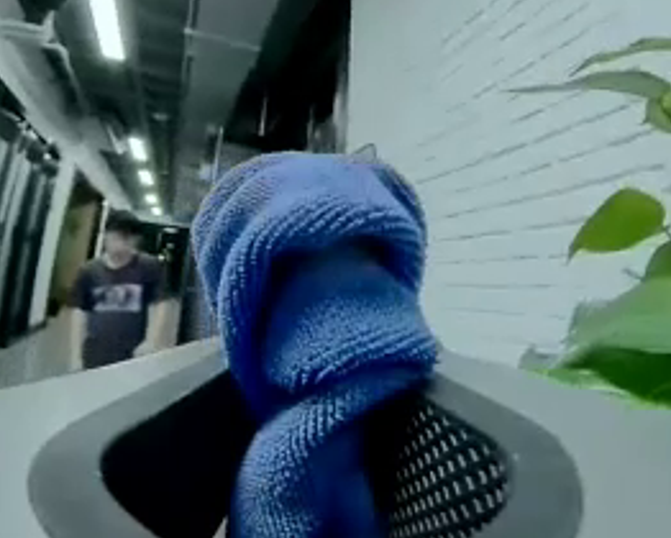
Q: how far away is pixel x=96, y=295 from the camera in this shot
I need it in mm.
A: Approx. 2089 millimeters.
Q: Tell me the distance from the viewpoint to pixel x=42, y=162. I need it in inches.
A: Approx. 163.0 inches.
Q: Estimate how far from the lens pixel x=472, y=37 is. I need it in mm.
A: Approx. 1018 millimeters.
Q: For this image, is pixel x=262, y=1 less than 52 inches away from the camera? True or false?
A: False.
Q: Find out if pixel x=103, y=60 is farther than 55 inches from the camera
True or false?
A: True.
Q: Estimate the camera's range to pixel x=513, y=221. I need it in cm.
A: Approx. 93.4 centimeters.
